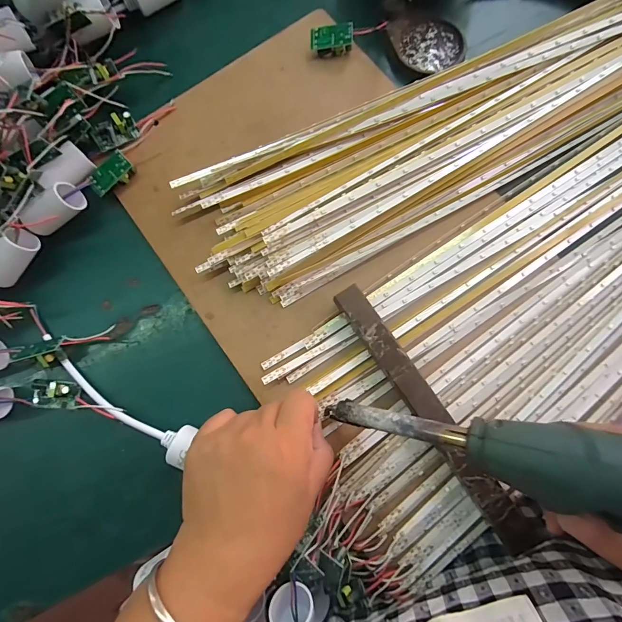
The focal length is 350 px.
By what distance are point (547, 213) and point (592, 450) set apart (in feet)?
0.699

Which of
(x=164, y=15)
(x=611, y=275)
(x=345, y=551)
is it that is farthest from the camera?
(x=164, y=15)

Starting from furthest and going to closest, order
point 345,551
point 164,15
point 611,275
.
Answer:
point 164,15 → point 611,275 → point 345,551

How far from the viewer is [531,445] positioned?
0.558 ft

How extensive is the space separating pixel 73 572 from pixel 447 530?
27.1 centimetres

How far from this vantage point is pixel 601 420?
26.1cm

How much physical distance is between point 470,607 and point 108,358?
0.293m

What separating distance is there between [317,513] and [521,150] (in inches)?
13.22

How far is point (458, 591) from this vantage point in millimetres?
199

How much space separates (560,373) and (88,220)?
0.402 metres

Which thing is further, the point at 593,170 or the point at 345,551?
the point at 593,170

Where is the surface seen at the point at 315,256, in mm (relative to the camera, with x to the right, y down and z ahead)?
(4, -44, 282)

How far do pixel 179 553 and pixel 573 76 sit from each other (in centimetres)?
46.0

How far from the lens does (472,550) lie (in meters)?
0.257

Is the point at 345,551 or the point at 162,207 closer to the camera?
the point at 345,551

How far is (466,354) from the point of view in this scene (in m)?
0.274

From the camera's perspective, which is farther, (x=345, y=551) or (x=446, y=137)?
(x=446, y=137)

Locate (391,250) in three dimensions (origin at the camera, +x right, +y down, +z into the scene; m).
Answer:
(0.068, -0.050, 0.294)

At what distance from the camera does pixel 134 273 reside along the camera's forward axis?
0.980 ft

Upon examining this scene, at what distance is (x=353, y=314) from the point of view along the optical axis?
0.262m

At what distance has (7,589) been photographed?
0.255 metres

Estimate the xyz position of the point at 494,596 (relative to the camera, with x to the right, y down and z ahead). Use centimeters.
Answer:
(9.9, 15.4, 19.0)

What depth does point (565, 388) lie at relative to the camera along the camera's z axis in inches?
10.43
